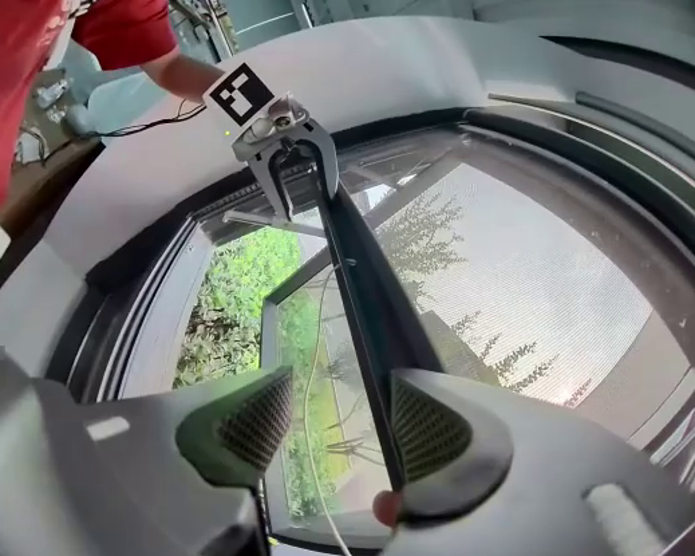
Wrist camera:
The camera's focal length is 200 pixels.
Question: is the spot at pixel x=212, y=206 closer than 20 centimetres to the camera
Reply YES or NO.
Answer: NO

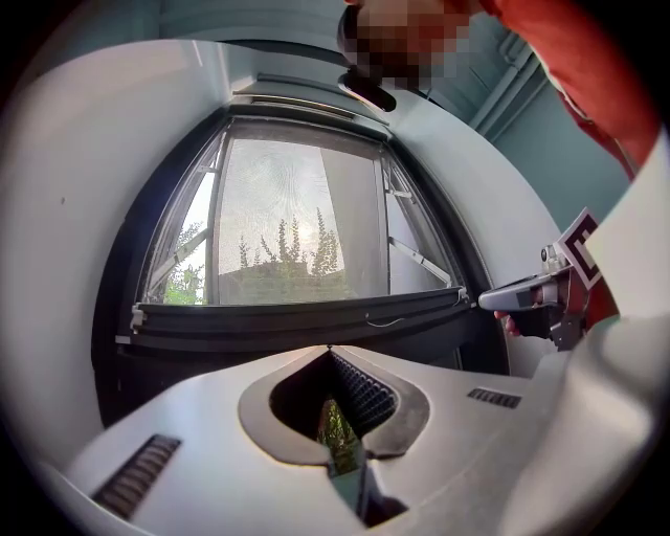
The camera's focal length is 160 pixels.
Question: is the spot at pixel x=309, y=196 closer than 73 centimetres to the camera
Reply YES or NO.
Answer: YES

